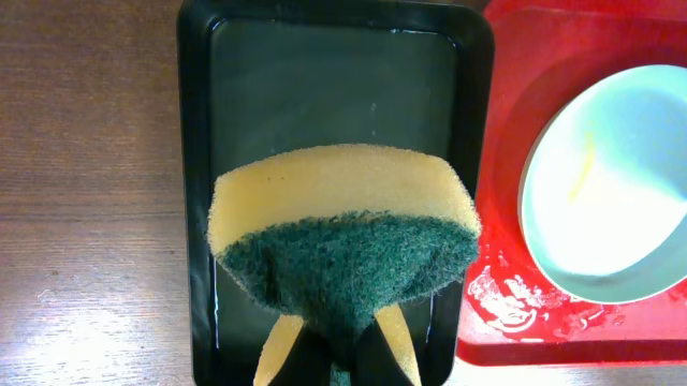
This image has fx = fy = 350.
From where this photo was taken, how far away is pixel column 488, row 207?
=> 10.9 inches
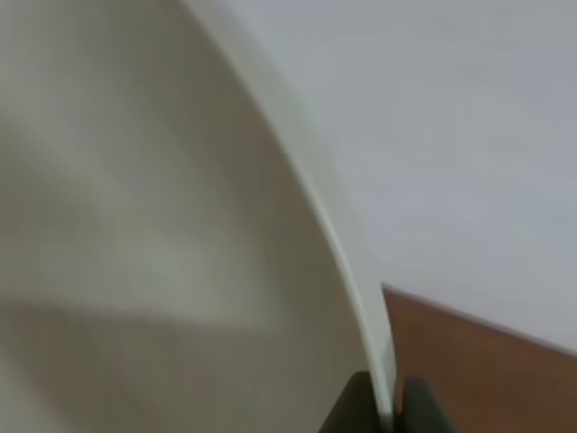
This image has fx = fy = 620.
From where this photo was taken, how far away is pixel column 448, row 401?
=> 17.2 inches
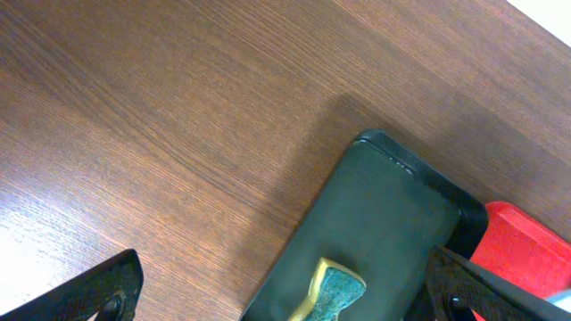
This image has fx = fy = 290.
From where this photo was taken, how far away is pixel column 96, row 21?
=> 12.7 inches
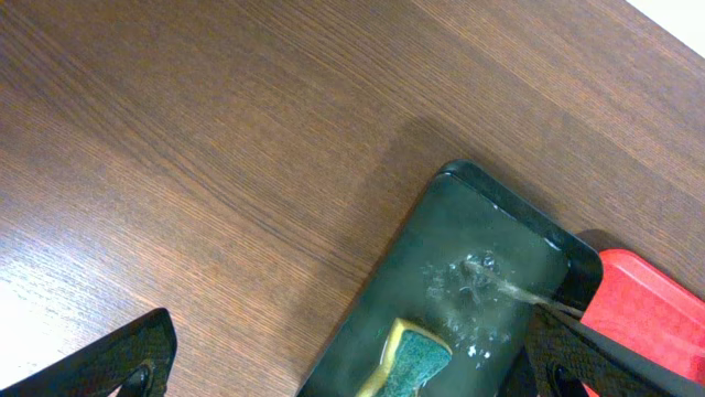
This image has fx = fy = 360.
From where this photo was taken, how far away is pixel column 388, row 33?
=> 14.0 inches
